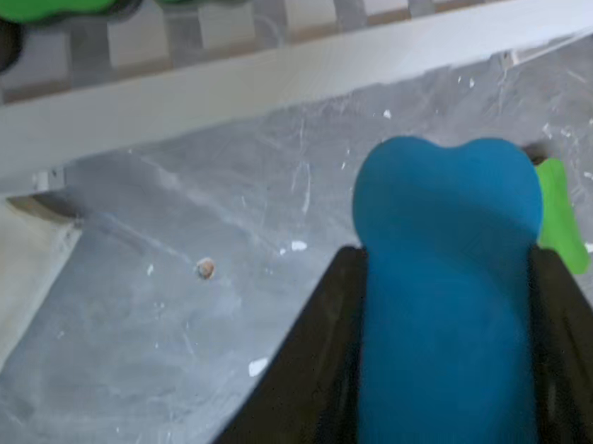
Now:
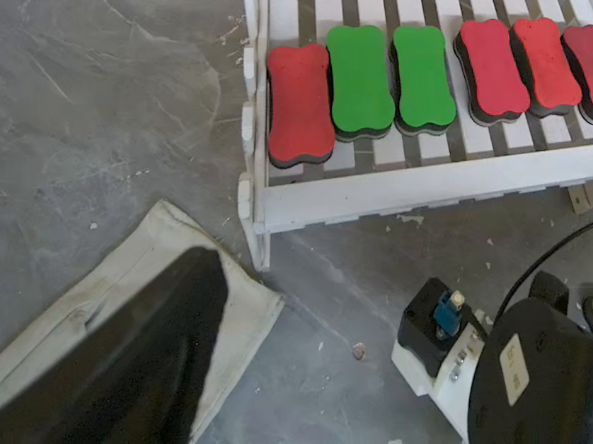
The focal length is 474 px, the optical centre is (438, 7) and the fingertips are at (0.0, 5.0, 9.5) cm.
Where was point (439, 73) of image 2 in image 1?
out of view
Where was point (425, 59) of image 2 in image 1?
out of view
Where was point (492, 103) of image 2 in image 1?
out of view
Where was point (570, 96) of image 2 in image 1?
out of view
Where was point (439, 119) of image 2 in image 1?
out of view
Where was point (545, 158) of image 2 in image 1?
[425, 29]
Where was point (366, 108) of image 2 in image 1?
out of view
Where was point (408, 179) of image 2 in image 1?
[173, 88]
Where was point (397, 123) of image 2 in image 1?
out of view
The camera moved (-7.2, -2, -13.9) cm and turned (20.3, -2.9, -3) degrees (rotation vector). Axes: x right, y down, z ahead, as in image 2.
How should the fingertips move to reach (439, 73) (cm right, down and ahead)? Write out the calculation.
Same point in image 1: out of view, so can't triangulate
Depth by eye ≈ 32.3 cm
Right of the camera ≈ 0.1 cm
Down from the camera ≈ 4.2 cm
Offset = (right, down, depth) − fingertips = (0.1, 4.2, 32.3) − (0.0, 5.0, 9.5) = (0.1, -0.8, 22.8) cm
Would closing now pinch that exact spot? no
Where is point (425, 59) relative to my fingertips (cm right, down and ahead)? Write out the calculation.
Same point in image 1: out of view, so can't triangulate
Depth by eye ≈ 32.7 cm
Right of the camera ≈ -0.9 cm
Down from the camera ≈ 3.3 cm
Offset = (right, down, depth) − fingertips = (-0.9, 3.3, 32.7) − (0.0, 5.0, 9.5) = (-0.9, -1.7, 23.2) cm
Would closing now pinch that exact spot? no
